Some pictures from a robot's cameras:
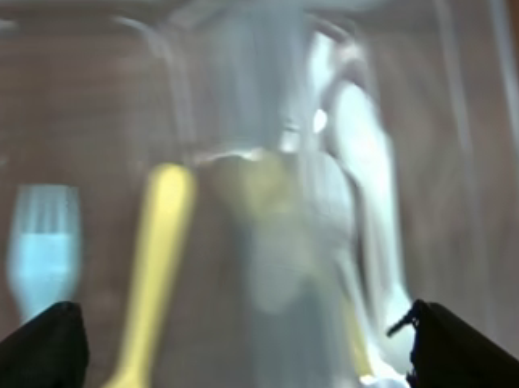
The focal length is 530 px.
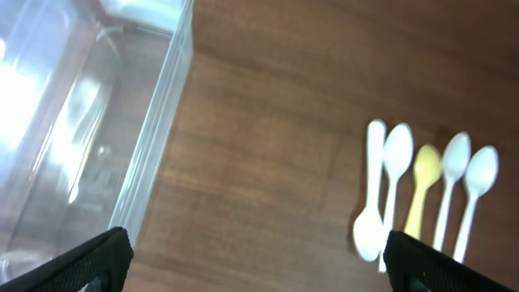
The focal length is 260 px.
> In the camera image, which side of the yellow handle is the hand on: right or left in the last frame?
Left
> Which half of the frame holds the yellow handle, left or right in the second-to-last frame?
Left
